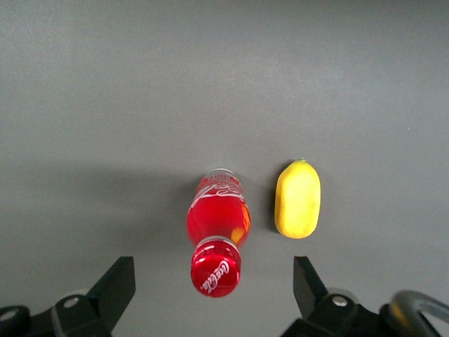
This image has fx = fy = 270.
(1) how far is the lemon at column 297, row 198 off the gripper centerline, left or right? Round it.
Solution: Right: 8 centimetres.
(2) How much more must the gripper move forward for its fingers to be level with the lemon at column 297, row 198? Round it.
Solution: ~12 centimetres.
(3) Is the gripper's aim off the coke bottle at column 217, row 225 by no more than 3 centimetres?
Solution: Yes.
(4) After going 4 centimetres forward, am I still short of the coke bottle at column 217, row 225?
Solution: No.
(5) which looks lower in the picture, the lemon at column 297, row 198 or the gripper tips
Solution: The gripper tips.
